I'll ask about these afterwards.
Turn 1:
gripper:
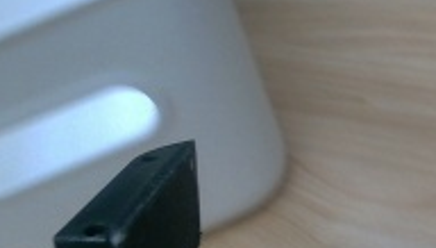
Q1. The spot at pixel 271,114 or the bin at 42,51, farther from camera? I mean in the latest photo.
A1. The spot at pixel 271,114 is further away.

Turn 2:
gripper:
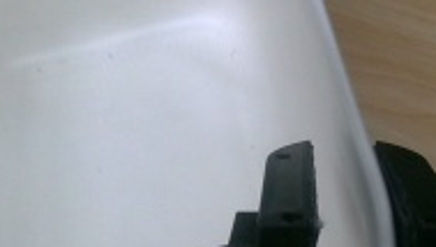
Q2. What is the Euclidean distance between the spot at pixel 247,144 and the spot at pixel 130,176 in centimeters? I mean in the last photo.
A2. That's roughly 6 cm.

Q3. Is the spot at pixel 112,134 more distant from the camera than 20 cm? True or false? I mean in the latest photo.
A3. true

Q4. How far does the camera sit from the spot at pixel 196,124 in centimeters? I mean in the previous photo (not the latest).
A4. Around 23 cm.

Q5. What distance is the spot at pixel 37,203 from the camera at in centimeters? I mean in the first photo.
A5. Looks like 24 cm.

